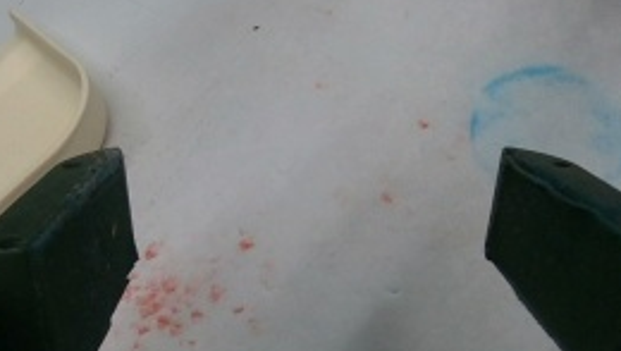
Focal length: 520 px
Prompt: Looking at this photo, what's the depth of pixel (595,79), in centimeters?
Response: 16.8 cm

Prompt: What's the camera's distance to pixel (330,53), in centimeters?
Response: 19.8 cm

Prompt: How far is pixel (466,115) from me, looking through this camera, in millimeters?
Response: 171 mm

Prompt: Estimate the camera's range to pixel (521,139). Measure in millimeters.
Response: 162 mm

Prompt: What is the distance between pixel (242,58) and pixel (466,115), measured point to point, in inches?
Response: 3.5 in

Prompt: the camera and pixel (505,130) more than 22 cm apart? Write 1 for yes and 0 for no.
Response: 0

